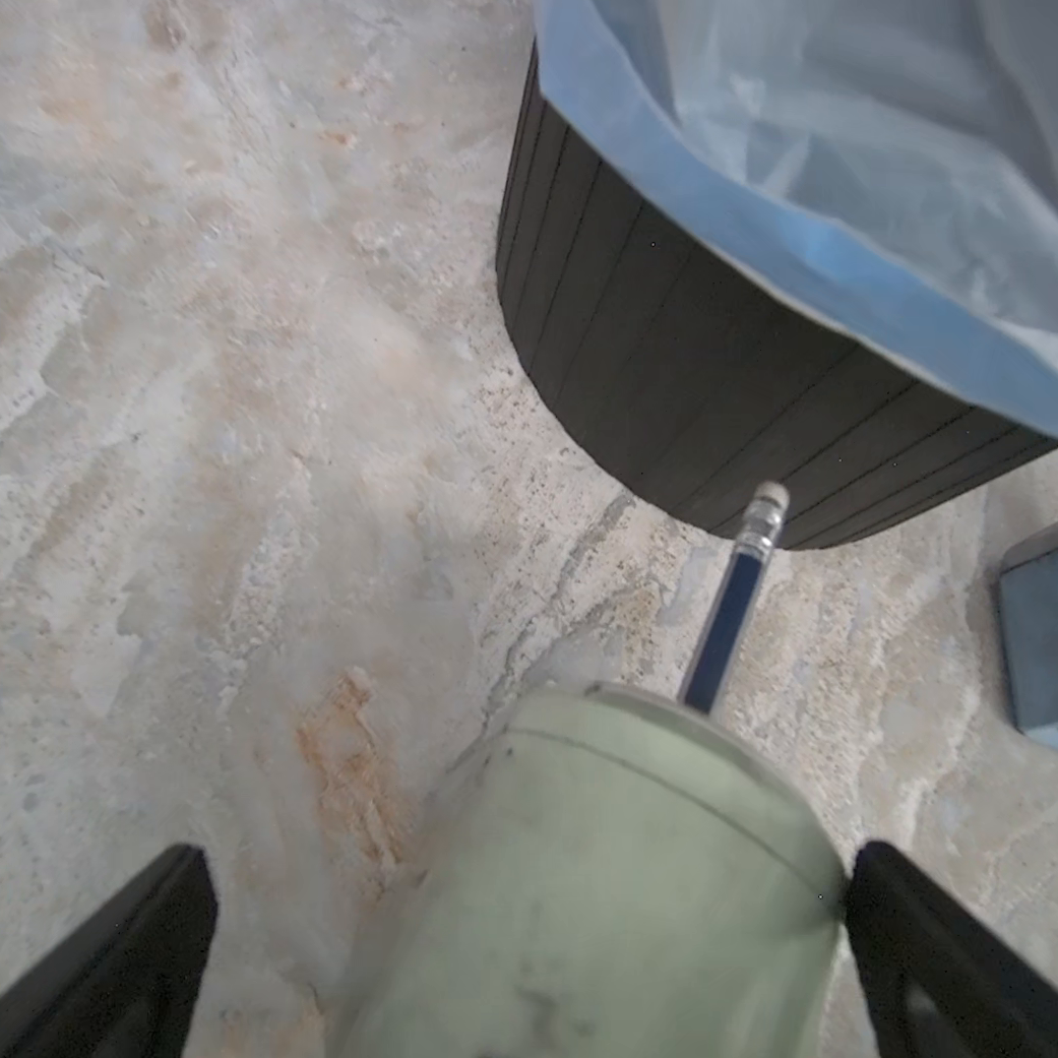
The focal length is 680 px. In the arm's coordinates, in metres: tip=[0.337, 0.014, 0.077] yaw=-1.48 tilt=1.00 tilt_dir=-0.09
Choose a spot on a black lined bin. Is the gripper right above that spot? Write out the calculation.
Black lined bin: pixel (679, 367)
Going straight down, the gripper lands at: (449, 876)
Gap right in the picture ≈ 0.041 m
Gap up in the picture ≈ 0.101 m
Picture right, in the arm's axes = (cos(yaw), sin(yaw)) = (cos(-1.48), sin(-1.48)) = (0.091, -0.996)
Picture up, in the arm's axes = (-sin(yaw), cos(yaw)) = (0.996, 0.091)
Move = gap right * picture right + gap up * picture up = 0.041 * (0.091, -0.996) + 0.101 * (0.996, 0.091) = (0.104, -0.032) m
New position = tip + move = (0.337, 0.014) + (0.104, -0.032) = (0.441, -0.018) m
Length of the move = sqrt(0.104^2 + (-0.032)^2) = 0.109 m
Lined up (within 0.02 m)? 0.109 >= 0.02, so no
